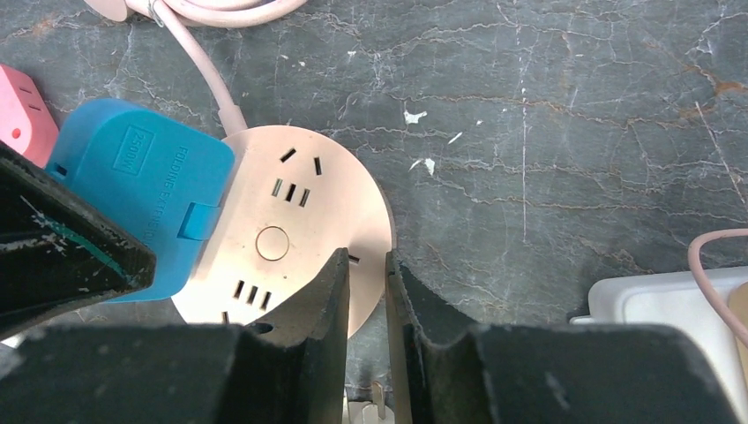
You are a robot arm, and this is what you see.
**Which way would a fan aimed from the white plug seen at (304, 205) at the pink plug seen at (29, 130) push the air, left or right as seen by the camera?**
left

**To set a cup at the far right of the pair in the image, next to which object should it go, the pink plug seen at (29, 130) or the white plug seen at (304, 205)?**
the white plug

